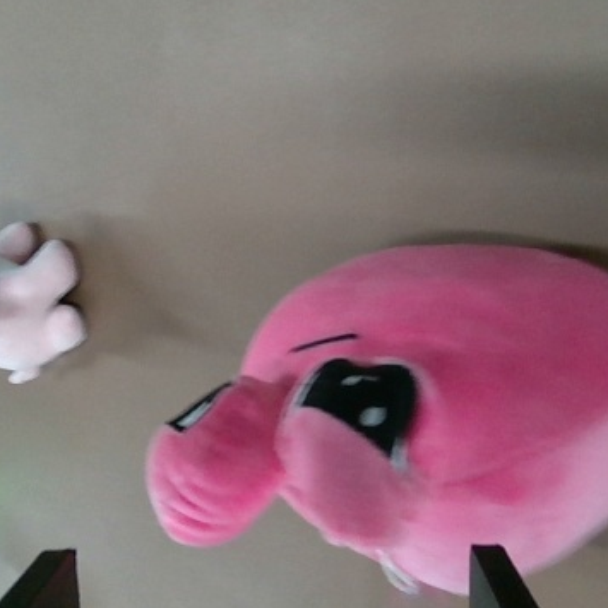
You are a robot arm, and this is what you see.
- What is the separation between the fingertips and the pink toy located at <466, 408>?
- 76 millimeters.
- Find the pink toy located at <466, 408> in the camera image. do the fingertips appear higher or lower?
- Lower.
